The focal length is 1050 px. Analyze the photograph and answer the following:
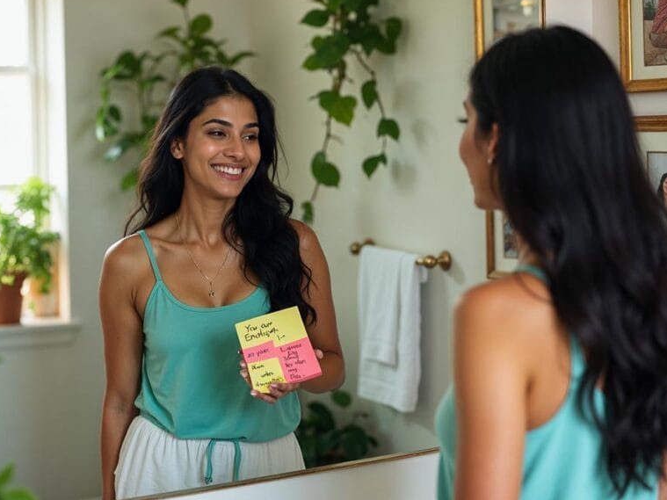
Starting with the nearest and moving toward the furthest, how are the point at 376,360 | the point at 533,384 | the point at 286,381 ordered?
the point at 533,384 → the point at 286,381 → the point at 376,360

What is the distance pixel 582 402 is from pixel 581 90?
11.7 inches

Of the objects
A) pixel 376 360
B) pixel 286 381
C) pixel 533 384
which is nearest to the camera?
pixel 533 384

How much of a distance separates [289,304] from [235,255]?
0.12m

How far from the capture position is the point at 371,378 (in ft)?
6.04

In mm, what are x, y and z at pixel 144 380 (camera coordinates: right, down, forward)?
(-284, 195, 1573)

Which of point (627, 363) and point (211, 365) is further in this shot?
point (211, 365)

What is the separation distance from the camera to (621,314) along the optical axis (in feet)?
3.30

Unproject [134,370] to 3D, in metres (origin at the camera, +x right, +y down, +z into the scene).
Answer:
(-0.30, 0.18, 1.57)

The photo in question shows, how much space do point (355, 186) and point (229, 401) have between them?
44 cm

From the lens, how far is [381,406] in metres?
1.84

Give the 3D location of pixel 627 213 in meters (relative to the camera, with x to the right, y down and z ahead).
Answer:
(0.28, -0.03, 1.00)

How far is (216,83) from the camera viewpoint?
157 centimetres

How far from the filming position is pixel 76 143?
1503mm

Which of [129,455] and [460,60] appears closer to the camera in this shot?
[129,455]

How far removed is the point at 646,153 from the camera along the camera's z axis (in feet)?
5.85

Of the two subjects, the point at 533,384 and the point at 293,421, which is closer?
the point at 533,384

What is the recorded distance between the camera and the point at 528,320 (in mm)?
973

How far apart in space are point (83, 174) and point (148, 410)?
1.21 feet

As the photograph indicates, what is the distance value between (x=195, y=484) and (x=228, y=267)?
13.3 inches

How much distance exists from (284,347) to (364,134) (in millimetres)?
459

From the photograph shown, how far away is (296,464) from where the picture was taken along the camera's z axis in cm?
169

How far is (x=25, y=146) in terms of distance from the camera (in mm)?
1469
